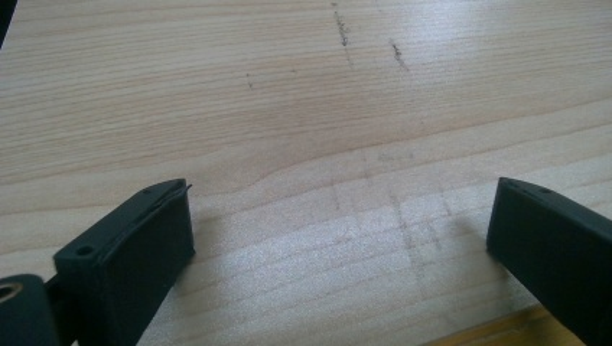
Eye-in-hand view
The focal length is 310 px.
**Question:** How far is the surface at 504,25 from where the picture was taken in millimeters? Just the number.
**Answer:** 144

**Question:** Depth check: which is nearer the camera, the surface at 456,64 or the surface at 260,315?
**Answer:** surface at 260,315

**Question:** Depth reading at the surface at 386,163 in millimeters? Just the number.
**Answer:** 113

**Question:** How far away does the surface at 247,303 sit from the point where this was shot in millimeters? Just the number.
**Answer:** 92

**Question:** Does the gap between the lens and the surface at 492,320 exceed 140 mm? Answer yes or no.
**Answer:** no

